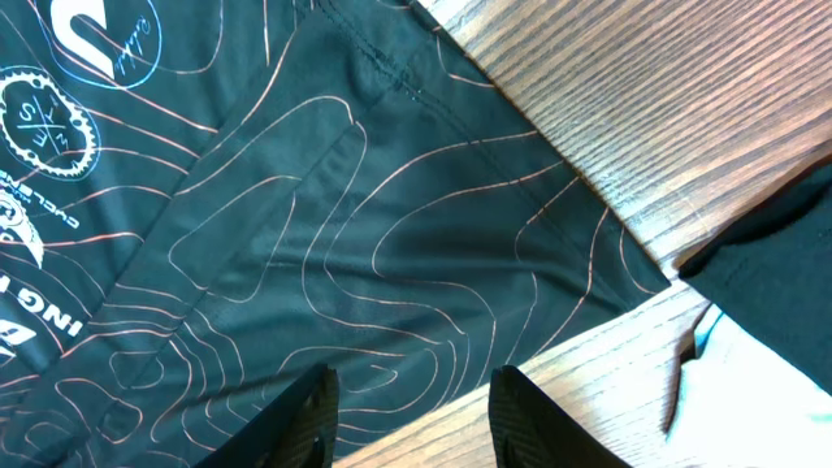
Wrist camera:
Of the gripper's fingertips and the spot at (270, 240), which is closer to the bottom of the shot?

the gripper's fingertips

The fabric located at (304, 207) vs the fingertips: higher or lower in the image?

higher

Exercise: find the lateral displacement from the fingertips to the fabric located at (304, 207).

left by 0.044 m

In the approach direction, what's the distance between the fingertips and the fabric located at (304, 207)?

0.089 m

